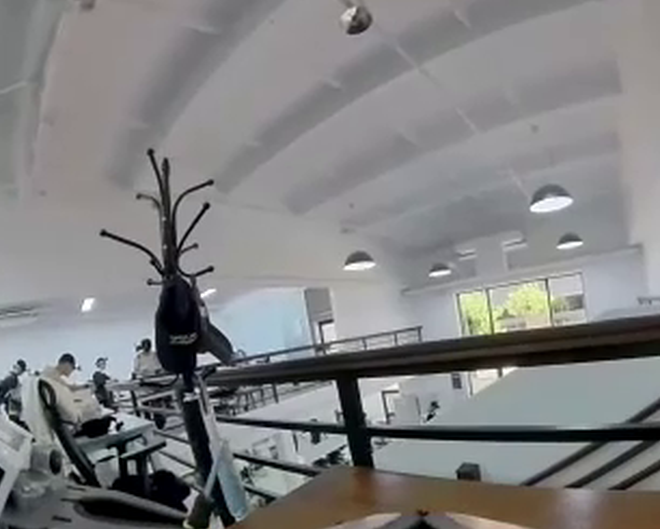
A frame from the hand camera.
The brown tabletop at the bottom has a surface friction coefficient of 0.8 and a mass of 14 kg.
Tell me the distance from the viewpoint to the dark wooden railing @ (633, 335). Somewhere near 1.4 feet.
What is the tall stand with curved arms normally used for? Hanging coats and hats.
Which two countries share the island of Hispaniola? Haiti and the Dominican Republic share Hispaniola.
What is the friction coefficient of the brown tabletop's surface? The tabletop's friction coefficient is 0.8.
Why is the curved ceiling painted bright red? It isn't red; it's white or pale grey.
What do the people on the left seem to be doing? Working at desks or workbenches.
